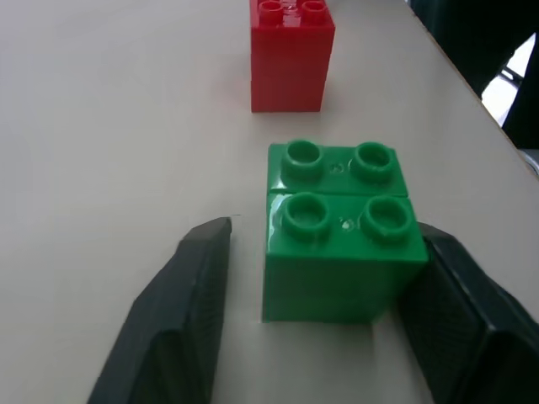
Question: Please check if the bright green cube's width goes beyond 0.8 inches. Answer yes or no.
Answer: Yes.

